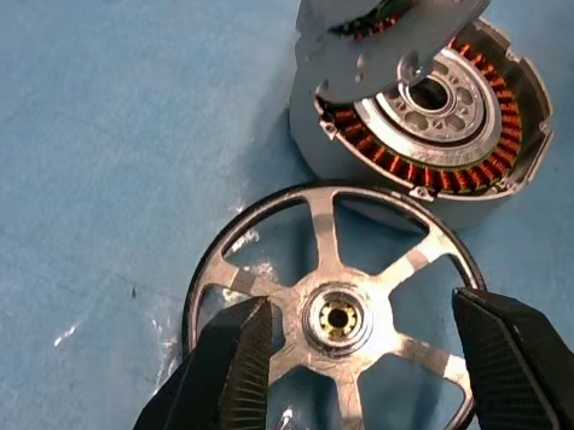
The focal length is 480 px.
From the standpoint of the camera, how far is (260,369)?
0.305 feet

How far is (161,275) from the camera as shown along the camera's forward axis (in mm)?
150

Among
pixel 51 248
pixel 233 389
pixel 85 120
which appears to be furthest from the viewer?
pixel 85 120

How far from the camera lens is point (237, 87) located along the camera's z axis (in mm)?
188

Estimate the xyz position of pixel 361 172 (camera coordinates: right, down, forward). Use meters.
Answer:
(0.024, -0.013, 0.150)

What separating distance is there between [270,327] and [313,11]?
0.302 feet

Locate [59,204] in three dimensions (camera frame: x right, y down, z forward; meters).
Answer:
(-0.071, -0.003, 0.154)

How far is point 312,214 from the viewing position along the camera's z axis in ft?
0.459

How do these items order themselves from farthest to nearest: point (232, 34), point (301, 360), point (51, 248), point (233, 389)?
point (232, 34) > point (51, 248) > point (301, 360) > point (233, 389)

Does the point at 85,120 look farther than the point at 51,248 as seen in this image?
Yes

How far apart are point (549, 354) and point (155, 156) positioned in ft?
0.452

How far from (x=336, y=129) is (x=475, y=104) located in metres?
0.057

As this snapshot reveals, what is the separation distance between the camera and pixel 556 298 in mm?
170

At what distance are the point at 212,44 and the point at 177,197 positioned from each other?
0.223 feet

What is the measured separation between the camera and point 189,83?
0.184 m

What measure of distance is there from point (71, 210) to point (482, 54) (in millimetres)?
161

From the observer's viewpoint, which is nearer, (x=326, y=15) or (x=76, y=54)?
(x=326, y=15)

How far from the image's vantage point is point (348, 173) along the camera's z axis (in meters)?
0.154

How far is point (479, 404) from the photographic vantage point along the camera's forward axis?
89 mm

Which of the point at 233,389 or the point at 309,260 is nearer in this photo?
the point at 233,389

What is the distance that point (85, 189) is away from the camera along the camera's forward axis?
0.520ft

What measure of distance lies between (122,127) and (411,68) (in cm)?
10.3

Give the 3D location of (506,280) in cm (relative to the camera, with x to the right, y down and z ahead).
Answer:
(8.2, 2.4, 17.1)
